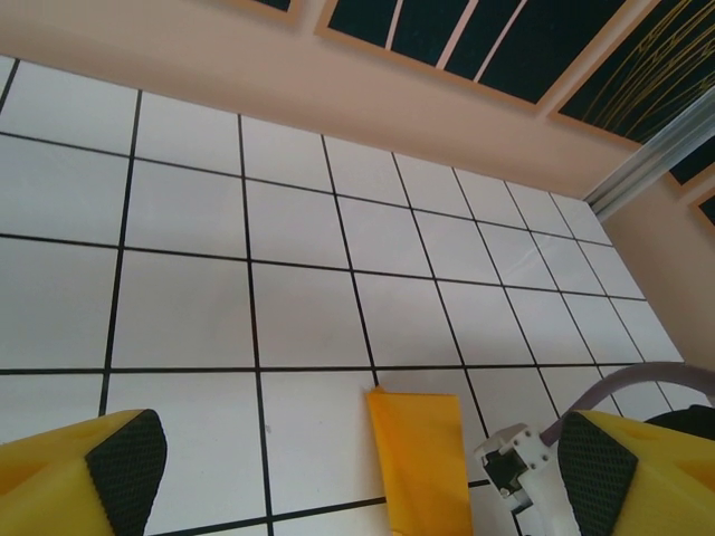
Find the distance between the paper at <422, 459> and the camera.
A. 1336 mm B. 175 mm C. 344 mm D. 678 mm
C. 344 mm

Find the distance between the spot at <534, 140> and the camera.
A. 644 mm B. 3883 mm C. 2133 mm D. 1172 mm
A. 644 mm

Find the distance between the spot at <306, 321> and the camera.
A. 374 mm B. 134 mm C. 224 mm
A. 374 mm

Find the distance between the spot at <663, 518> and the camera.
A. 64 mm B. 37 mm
A. 64 mm

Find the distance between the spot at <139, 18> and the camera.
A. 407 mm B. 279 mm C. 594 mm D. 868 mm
A. 407 mm

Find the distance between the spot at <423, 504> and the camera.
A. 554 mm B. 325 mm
B. 325 mm

